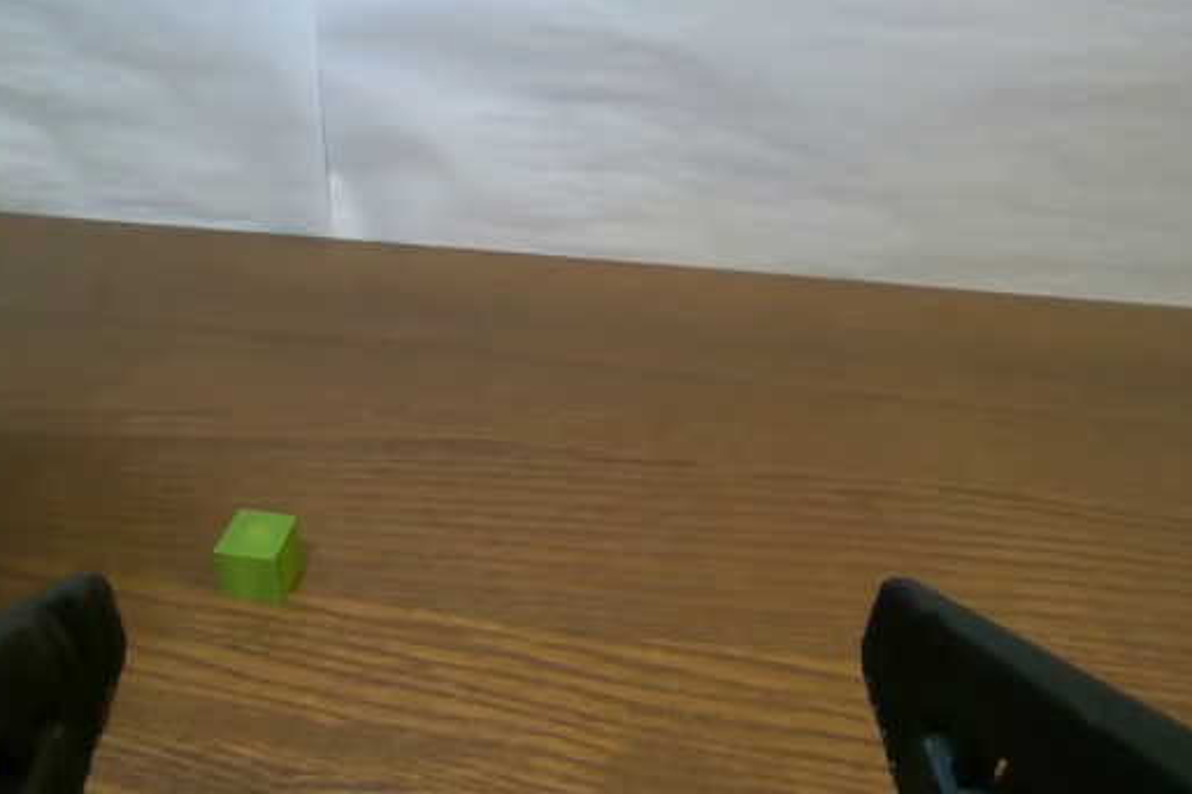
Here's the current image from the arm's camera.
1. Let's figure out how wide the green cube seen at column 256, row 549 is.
3.7 centimeters
